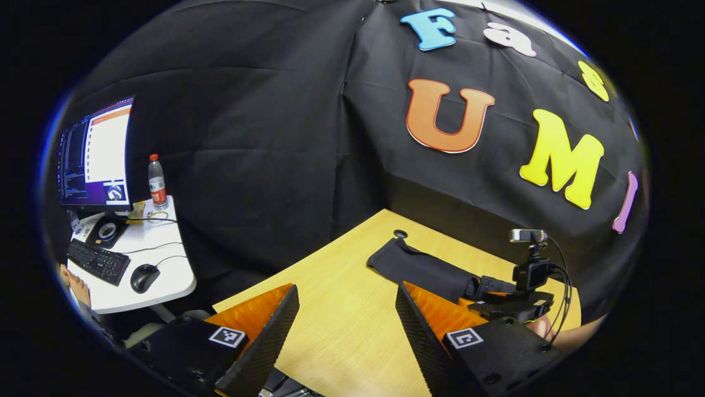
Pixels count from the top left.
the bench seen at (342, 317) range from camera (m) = 0.355
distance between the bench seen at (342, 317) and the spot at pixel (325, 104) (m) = 0.793
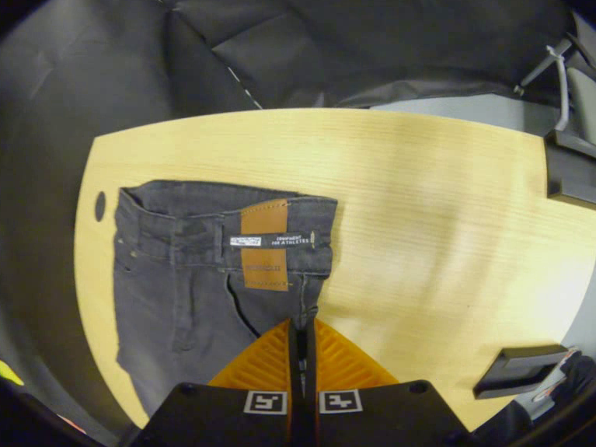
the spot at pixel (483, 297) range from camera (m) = 0.134
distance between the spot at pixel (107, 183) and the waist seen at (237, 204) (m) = 0.291
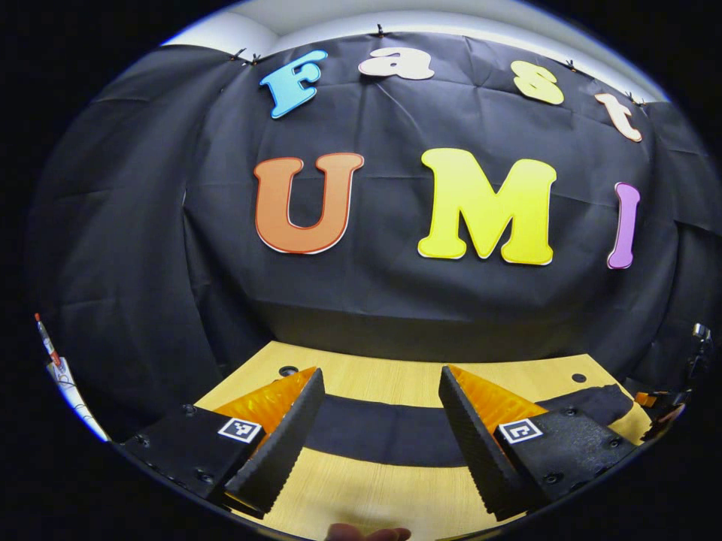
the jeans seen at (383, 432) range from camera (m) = 0.363
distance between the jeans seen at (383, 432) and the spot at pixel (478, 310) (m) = 0.387
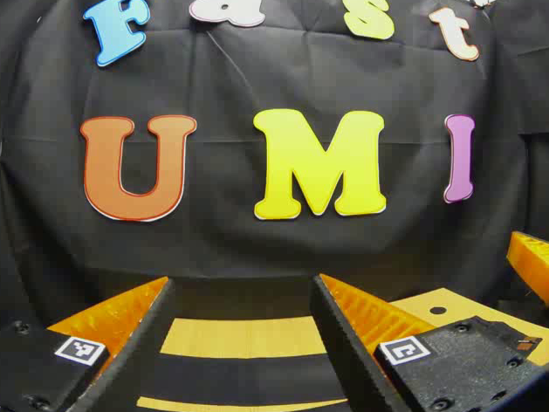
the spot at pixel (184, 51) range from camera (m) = 0.628
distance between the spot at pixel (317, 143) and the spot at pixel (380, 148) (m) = 0.192
